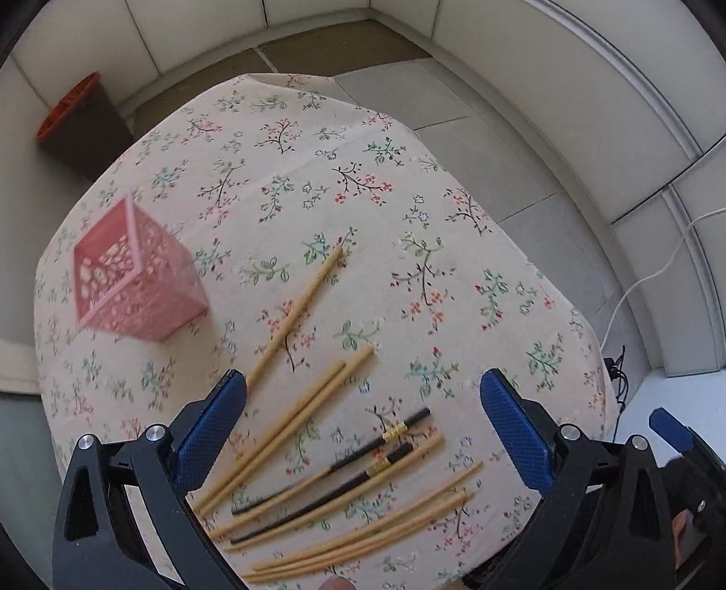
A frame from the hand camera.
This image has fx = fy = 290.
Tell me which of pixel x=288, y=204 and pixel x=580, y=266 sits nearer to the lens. Pixel x=288, y=204.
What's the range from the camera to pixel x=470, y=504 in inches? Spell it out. Eight inches.
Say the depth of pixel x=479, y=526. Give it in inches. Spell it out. Seven inches.
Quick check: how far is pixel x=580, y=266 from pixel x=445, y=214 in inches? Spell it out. Twenty inches.
